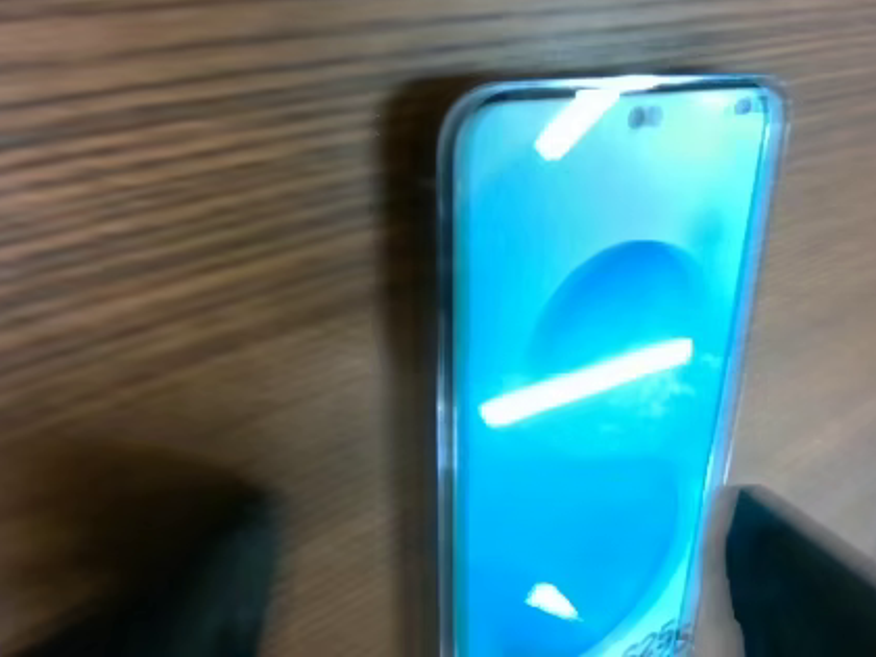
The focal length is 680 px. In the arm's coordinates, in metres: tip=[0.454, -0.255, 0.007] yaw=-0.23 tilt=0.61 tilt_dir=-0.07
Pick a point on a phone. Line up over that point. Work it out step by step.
Phone: at (607, 174)
Where the gripper would land: (449, 475)
Gap right in the picture ≈ 0.028 m
Gap up in the picture ≈ 0.044 m
Picture right, in the arm's axes = (cos(yaw), sin(yaw)) = (cos(-0.23), sin(-0.23)) = (0.974, -0.228)
Picture up, in the arm's axes = (-sin(yaw), cos(yaw)) = (0.228, 0.974)
Move = gap right × picture right + gap up × picture up = 0.028 × (0.974, -0.228) + 0.044 × (0.228, 0.974) = (0.037, 0.036) m
Target = tip + move = (0.454, -0.255) + (0.037, 0.036) = (0.491, -0.219) m
Distance to move = √(0.037² + 0.036²) = 0.052 m
Already lined up (within 0.02 m)? 0.052 ≥ 0.02, so no
